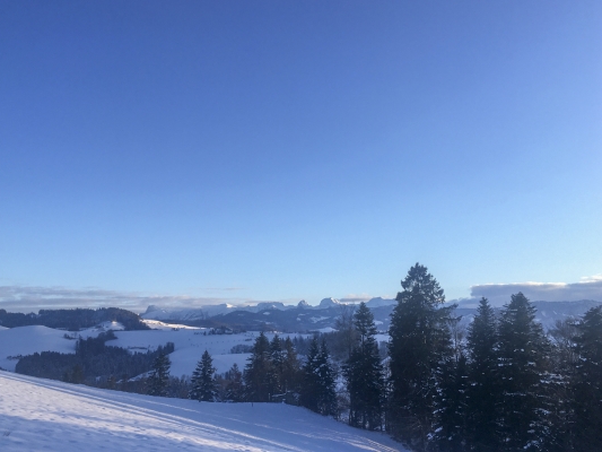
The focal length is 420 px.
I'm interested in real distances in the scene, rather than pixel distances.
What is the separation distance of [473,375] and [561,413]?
5.70 meters

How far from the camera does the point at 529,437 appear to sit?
23.2 metres

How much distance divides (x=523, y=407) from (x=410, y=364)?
8455 millimetres

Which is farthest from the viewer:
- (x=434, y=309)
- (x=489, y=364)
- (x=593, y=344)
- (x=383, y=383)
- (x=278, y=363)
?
(x=278, y=363)

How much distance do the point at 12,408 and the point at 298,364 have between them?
46.6 metres

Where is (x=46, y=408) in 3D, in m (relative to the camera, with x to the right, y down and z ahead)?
(-9.77, 7.04, 15.97)

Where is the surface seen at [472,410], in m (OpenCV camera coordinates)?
(10.87, 11.76, 27.05)

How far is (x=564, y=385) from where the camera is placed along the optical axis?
917 inches

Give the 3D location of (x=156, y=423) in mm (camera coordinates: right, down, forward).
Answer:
(-6376, 8717, 18435)

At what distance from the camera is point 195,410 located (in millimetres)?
32090

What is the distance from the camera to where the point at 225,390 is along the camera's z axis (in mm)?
64613

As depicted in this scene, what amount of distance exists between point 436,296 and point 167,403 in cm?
2278

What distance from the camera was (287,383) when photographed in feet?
181

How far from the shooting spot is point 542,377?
24.5 metres

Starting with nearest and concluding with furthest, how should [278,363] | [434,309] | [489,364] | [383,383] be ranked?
1. [489,364]
2. [434,309]
3. [383,383]
4. [278,363]

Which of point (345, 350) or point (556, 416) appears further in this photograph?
point (345, 350)

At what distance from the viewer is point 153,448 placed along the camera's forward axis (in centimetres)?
1264

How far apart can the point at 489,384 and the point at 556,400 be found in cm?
392

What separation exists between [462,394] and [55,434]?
24507 millimetres

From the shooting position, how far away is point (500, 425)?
25230 mm

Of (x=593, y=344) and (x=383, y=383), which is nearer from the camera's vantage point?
(x=593, y=344)

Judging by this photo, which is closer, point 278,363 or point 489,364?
point 489,364

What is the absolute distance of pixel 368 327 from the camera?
4358cm
